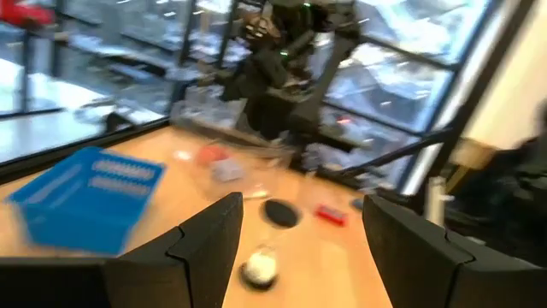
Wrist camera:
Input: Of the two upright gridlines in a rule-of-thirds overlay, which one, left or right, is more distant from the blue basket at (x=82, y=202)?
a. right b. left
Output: a. right
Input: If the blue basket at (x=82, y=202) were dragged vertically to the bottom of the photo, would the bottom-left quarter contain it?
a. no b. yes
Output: b. yes
